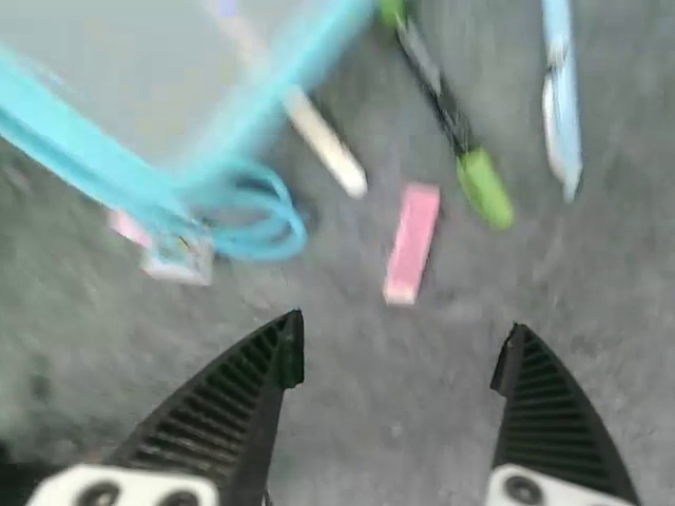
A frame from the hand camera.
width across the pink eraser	0.018m
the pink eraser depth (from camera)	0.238m
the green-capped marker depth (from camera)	0.235m
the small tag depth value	0.243m
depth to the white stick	0.226m
